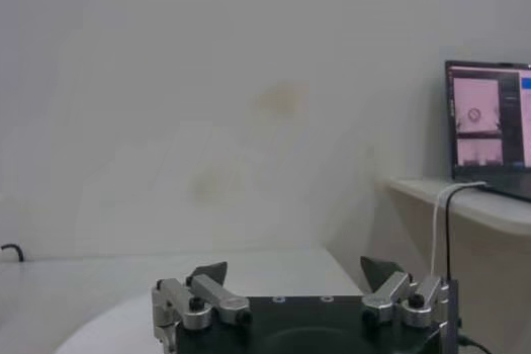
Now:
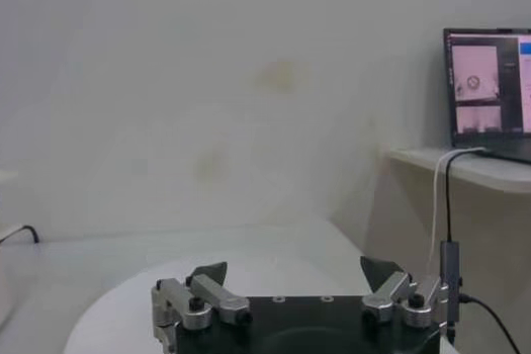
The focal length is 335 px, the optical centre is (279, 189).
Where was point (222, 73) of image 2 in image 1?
[221, 96]
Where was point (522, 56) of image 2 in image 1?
[523, 90]
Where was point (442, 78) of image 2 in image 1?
[443, 110]
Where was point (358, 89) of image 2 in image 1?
[358, 117]
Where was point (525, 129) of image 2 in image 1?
[526, 164]
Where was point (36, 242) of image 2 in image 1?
[21, 261]
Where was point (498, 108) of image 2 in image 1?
[499, 142]
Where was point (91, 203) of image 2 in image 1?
[82, 223]
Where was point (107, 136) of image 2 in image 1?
[103, 155]
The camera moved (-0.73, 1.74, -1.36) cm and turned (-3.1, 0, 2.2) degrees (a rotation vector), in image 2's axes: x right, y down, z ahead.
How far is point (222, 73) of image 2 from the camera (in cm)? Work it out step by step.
In image 1: (221, 96)
Lens distortion: small
Without the rotation = (221, 96) rotated by (3.1, 0, -2.2) degrees = (216, 79)
Shift in x = 216 − 222 = -6 px, too small to triangulate
Depth by eye ≈ 67.9 cm
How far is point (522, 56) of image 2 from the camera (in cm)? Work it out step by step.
In image 1: (523, 90)
Lens distortion: small
Without the rotation = (523, 90) rotated by (3.1, 0, -2.2) degrees = (523, 60)
Shift in y = 60 − 56 = 4 px, too small to triangulate
Depth by eye ≈ 73.5 cm
